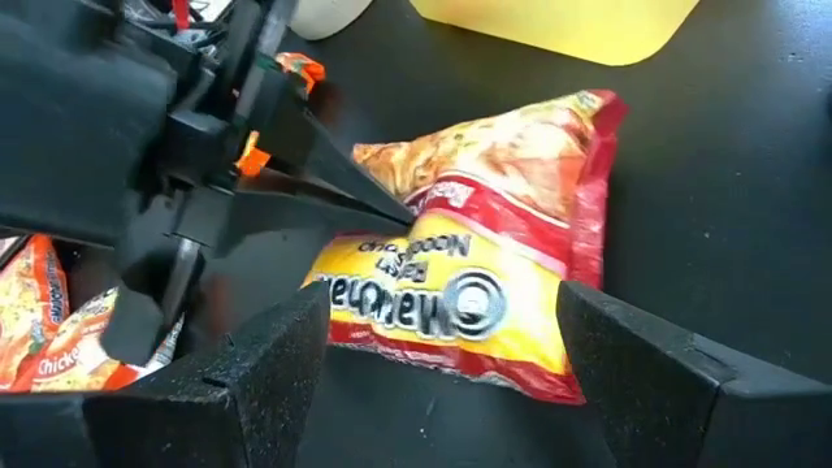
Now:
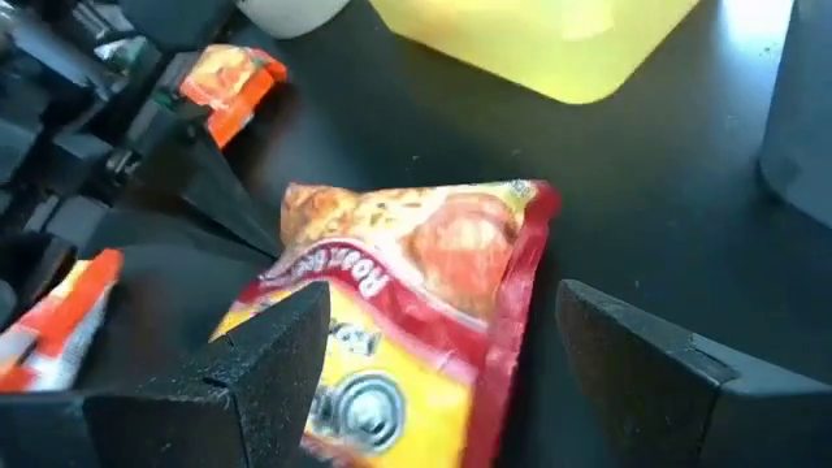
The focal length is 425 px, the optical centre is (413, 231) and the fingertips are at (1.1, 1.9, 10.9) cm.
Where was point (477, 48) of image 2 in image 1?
[510, 25]
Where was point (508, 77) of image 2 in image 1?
[546, 47]
